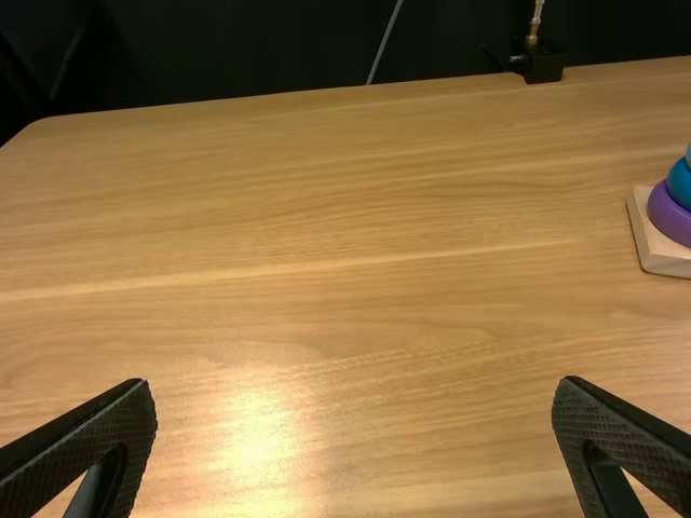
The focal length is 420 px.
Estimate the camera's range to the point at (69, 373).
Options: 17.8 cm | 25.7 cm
25.7 cm
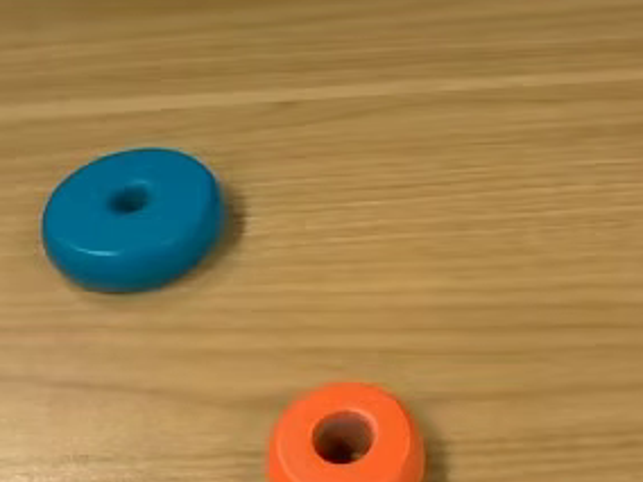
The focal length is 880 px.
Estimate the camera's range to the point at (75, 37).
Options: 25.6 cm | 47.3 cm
47.3 cm
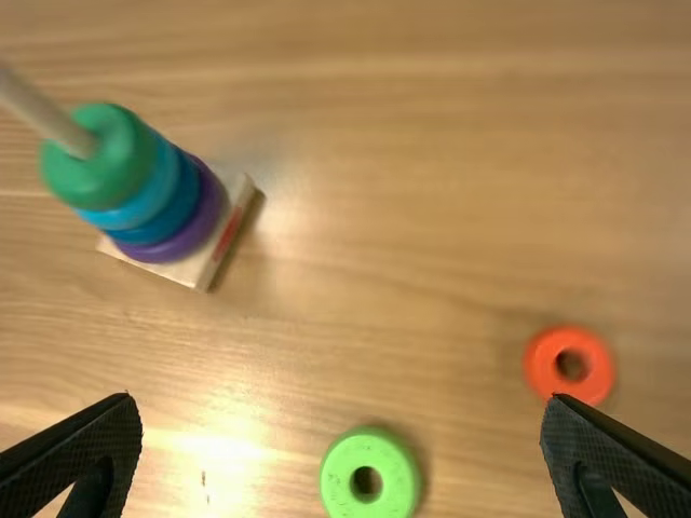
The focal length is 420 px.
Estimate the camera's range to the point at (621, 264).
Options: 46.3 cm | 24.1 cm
24.1 cm
